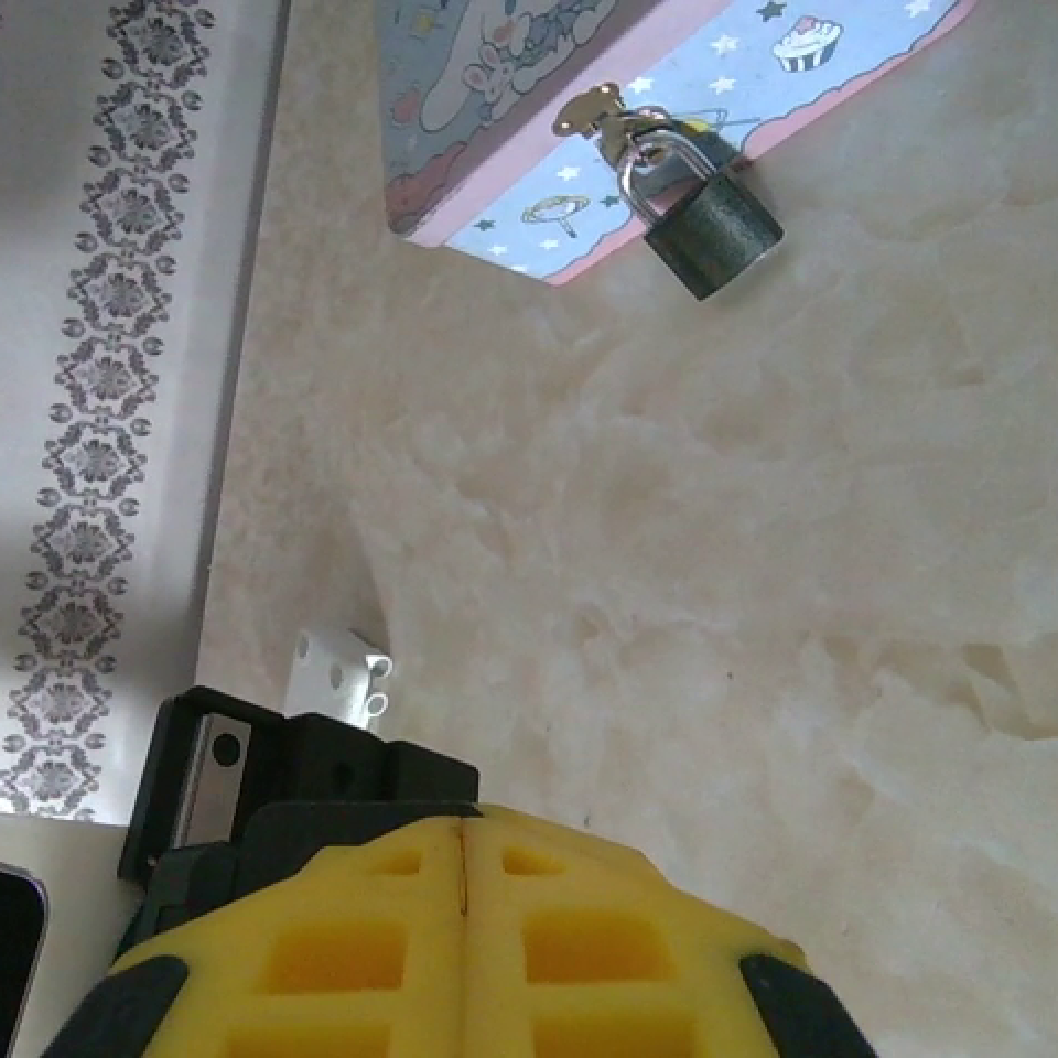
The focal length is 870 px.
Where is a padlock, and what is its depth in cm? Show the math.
Position in the image: (713, 232)
Opposite edges: (633, 144), (744, 267)
Apparent span = sqrt((744 - 633)^2 + (267 - 144)^2) = 166 px
Physical span: about 4.9 cm
Distance from the camera = focal length * physical span / apparent span = 870 * 4.9 / 166 = 25.7 cm
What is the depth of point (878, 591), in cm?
22.8
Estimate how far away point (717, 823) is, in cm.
26.0
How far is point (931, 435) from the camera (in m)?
0.22
